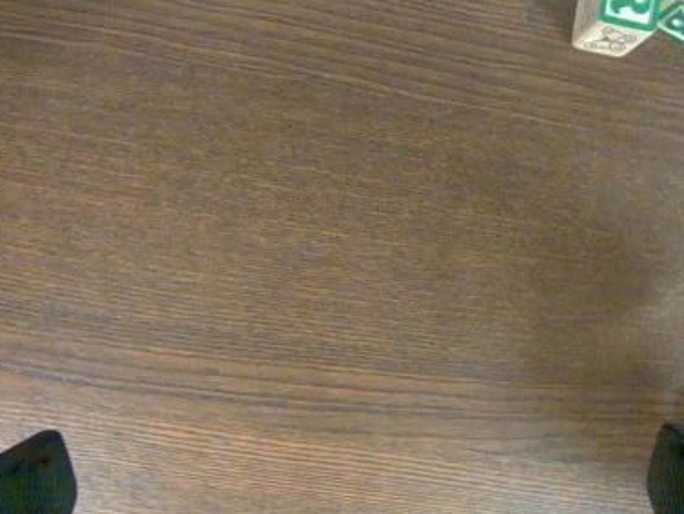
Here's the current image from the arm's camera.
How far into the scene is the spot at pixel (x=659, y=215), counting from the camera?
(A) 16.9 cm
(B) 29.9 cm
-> B
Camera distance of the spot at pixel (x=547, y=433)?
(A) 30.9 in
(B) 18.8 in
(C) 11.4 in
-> C
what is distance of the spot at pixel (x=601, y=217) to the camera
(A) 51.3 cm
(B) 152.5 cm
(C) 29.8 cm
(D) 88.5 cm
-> C
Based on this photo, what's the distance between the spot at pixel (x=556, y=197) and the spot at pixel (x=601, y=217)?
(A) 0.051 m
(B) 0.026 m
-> B
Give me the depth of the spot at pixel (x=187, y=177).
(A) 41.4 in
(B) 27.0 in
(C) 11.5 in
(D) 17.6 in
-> C
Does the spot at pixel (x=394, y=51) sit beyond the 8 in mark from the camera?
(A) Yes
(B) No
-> A
